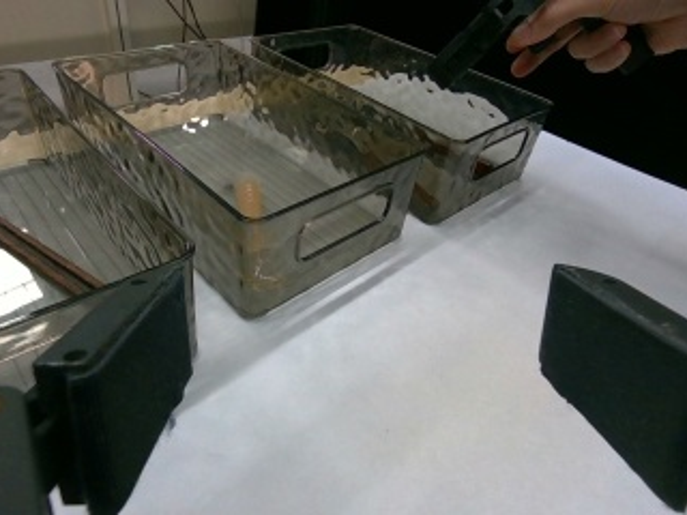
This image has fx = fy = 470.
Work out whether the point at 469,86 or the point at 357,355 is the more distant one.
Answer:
The point at 469,86 is further away.
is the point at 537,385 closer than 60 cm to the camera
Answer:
Yes.
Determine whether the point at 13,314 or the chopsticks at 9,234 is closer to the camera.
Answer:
That's the point at 13,314.
